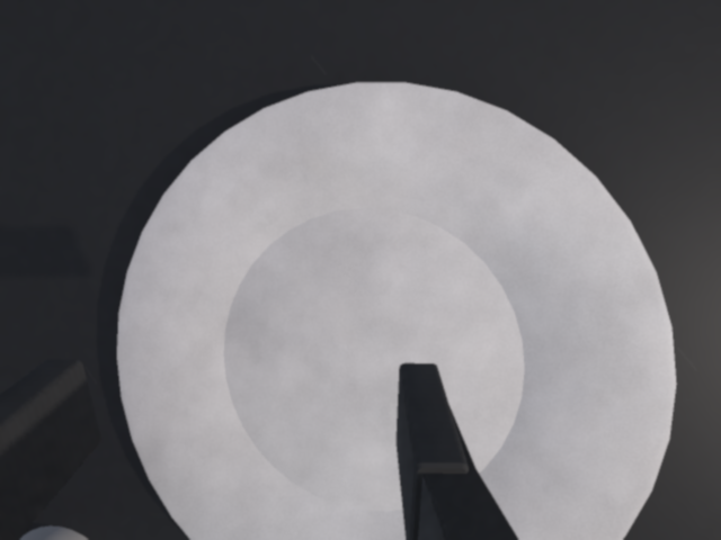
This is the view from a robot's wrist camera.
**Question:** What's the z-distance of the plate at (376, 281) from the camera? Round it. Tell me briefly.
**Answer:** 8 inches, roughly.

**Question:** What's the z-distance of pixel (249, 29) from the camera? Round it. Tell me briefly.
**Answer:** 8 inches, roughly.

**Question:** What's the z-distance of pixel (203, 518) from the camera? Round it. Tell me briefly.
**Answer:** 8 inches, roughly.

